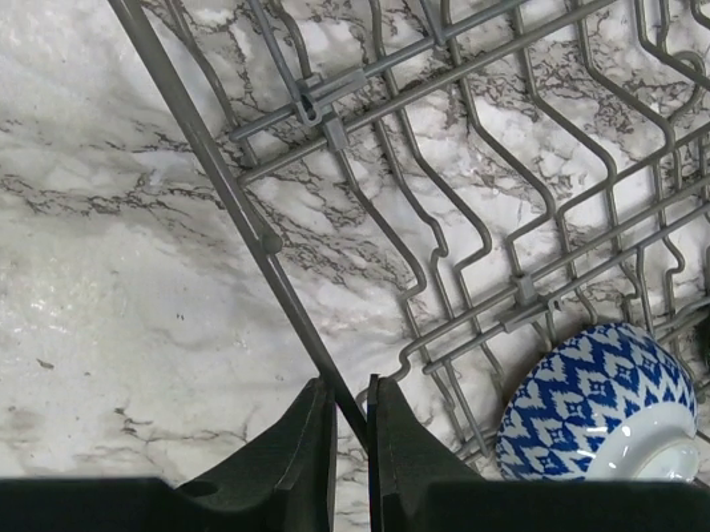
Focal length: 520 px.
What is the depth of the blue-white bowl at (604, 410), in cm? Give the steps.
Real size: about 8.9 cm
Edge pixels: (511, 401), (694, 401)
Apparent size = 694 - 511 = 183 px
Distance = focal length * real size / apparent size = 520 * 8.9 / 183 = 25.3 cm
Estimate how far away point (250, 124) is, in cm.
18.7
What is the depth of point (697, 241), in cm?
29.0
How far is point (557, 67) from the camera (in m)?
0.221
